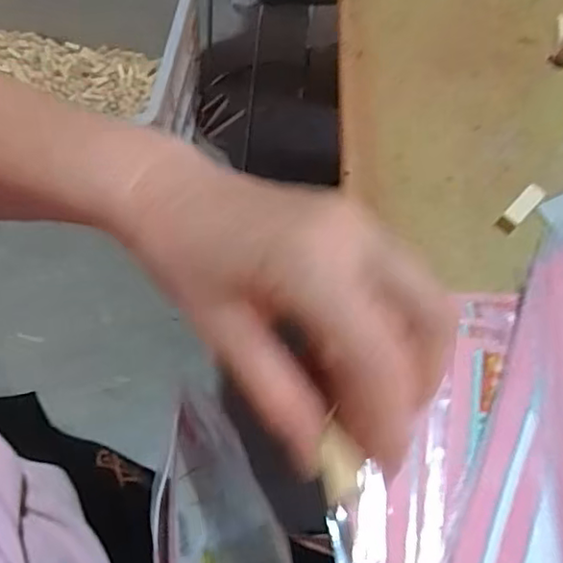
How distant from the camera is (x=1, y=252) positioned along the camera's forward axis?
44.10 inches

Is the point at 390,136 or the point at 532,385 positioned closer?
the point at 532,385

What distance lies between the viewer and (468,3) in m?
0.428

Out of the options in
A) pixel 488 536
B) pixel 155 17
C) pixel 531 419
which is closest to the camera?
pixel 488 536

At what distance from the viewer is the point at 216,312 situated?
0.217 meters

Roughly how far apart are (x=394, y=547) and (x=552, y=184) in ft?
0.755

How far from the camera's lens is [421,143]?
1.203 feet

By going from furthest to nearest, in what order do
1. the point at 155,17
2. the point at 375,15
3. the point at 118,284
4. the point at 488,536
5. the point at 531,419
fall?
the point at 155,17 > the point at 118,284 > the point at 375,15 > the point at 531,419 > the point at 488,536

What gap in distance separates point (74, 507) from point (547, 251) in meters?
0.327

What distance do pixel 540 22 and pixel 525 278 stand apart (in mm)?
205

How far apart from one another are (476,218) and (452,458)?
14.1 centimetres

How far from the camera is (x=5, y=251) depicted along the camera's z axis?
3.679 feet

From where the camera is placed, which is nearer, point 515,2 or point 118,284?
point 515,2

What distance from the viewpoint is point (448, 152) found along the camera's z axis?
36.8cm

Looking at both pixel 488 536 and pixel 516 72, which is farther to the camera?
pixel 516 72

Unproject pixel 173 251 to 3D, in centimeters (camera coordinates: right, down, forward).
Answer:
(-3.9, -1.1, 21.6)

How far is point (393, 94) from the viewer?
0.384 m

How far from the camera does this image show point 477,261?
33.6 cm

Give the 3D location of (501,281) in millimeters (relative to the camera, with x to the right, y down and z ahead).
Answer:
(118, 0, 331)

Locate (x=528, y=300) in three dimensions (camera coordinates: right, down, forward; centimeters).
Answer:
(12.9, 1.0, 32.4)

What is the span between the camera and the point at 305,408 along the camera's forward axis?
0.213 meters

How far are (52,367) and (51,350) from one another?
33 millimetres

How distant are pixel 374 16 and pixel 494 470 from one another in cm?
29.2
